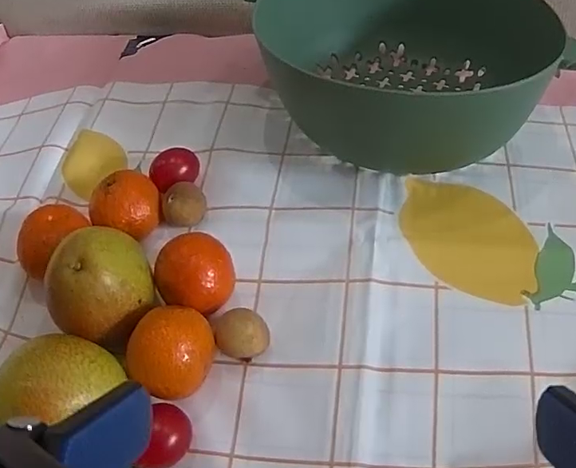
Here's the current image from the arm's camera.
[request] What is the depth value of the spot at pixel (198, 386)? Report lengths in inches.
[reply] The depth is 11 in.
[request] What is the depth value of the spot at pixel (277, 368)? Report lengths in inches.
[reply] The depth is 12 in.
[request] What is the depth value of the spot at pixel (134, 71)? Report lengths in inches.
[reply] The depth is 18 in.
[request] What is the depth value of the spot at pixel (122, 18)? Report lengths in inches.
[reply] The depth is 21 in.
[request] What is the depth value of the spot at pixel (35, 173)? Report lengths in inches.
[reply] The depth is 15 in.
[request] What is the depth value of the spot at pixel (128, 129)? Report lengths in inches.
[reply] The depth is 16 in.
